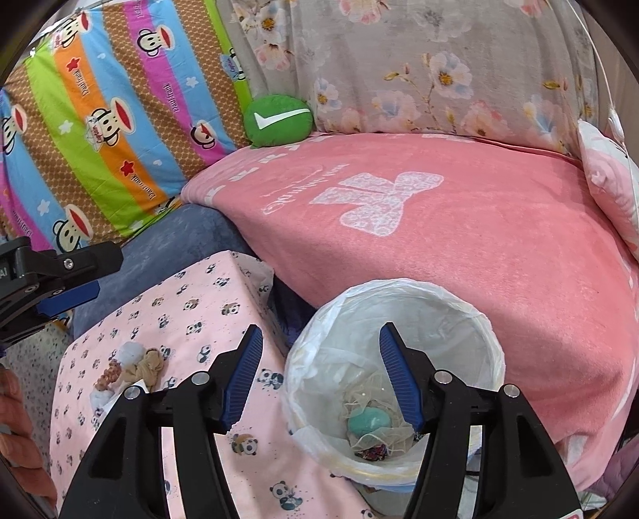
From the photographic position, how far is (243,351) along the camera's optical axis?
9.4 centimetres

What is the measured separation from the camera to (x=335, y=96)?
0.894 metres

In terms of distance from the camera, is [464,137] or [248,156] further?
[248,156]

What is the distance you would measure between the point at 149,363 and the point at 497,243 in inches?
22.13

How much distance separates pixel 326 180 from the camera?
23.83 inches

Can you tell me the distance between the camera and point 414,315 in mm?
343

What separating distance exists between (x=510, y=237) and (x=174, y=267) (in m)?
0.860

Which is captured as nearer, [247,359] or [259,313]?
[247,359]

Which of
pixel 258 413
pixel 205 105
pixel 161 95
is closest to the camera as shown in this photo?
pixel 258 413

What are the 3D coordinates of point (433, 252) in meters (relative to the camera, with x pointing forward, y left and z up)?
(0.330, -0.161, 0.023)

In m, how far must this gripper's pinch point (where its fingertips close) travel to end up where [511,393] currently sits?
0.096

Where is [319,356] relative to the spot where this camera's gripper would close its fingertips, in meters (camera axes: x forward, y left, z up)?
(0.165, 0.003, -0.072)

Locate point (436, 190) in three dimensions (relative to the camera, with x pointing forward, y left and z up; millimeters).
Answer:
(453, -237, 161)

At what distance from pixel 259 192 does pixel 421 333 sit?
53.1 centimetres

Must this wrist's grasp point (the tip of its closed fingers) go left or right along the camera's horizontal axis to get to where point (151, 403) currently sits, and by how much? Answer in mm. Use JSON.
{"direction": "left", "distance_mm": 62}

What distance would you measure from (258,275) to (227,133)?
2.771ft

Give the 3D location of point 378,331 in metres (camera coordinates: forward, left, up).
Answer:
(0.379, -0.092, -0.099)

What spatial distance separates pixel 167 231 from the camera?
0.807 metres

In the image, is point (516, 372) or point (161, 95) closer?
point (516, 372)

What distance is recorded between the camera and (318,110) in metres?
1.009

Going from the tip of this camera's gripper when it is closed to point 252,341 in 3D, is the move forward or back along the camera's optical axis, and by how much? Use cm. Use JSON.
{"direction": "back", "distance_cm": 2.5}

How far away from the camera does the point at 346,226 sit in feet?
1.367

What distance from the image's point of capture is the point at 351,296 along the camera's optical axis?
0.324 meters

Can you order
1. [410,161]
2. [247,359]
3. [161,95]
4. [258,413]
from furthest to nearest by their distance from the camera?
[161,95] → [410,161] → [258,413] → [247,359]

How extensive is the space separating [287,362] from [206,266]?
0.348 m

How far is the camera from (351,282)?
0.425 m

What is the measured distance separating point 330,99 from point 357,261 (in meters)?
0.915
